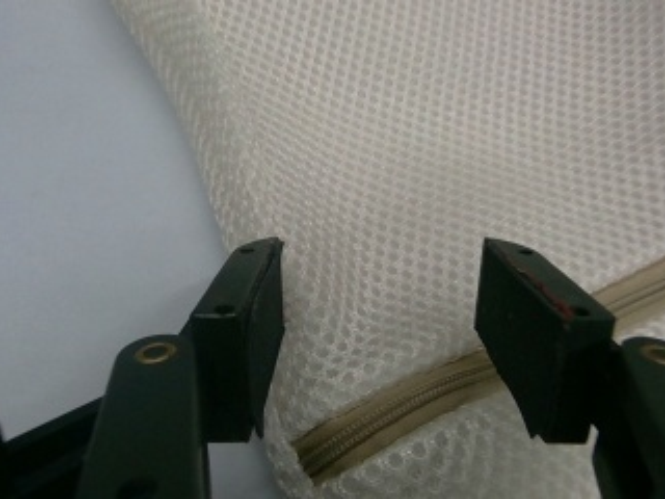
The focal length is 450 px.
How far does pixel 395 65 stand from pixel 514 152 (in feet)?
0.169

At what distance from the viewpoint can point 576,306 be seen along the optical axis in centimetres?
7.1

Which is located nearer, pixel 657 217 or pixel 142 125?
pixel 657 217

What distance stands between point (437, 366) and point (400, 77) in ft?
0.342

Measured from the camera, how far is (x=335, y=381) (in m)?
0.096

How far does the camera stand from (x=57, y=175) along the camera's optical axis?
138 millimetres

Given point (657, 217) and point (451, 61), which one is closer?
point (657, 217)

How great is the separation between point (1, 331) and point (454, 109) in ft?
0.496

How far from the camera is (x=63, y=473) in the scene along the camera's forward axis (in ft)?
0.202

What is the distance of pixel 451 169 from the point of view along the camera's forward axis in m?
0.141

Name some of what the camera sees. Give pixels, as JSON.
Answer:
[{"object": "mesh", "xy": [439, 134]}]

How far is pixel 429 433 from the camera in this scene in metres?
0.089

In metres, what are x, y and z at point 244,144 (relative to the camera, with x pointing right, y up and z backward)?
(-0.026, 0.031, -0.132)

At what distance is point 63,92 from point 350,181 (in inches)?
4.12

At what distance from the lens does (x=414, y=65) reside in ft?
0.525

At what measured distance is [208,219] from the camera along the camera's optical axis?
124 millimetres

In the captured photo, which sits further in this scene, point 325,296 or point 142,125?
point 142,125

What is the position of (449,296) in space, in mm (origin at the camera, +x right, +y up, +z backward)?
(29, -12, -111)
